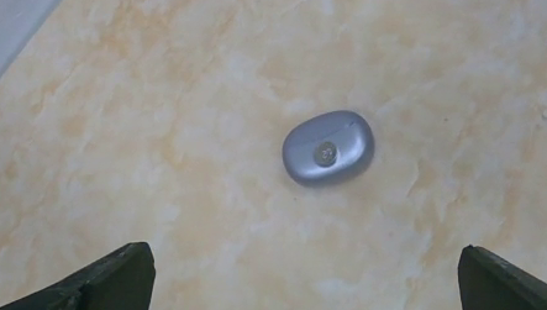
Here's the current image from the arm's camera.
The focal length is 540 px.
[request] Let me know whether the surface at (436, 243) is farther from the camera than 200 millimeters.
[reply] yes
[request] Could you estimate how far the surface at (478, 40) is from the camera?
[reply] roughly 367 millimeters
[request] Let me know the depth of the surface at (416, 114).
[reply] roughly 366 millimeters
